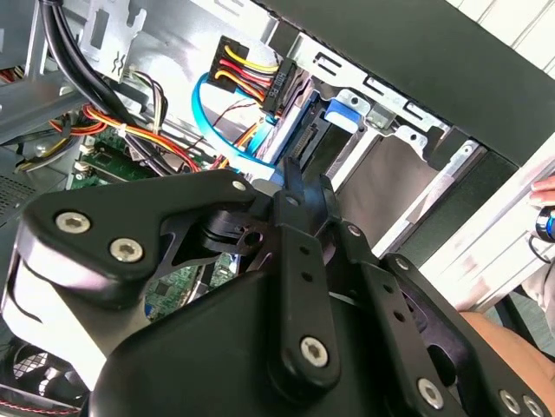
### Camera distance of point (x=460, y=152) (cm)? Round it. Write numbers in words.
sixteen centimetres

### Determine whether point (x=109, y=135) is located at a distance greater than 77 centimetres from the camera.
no

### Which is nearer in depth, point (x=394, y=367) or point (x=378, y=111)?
point (x=394, y=367)

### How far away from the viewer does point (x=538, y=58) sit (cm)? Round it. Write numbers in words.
thirty centimetres

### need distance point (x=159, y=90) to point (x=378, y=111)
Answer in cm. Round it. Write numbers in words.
eighteen centimetres

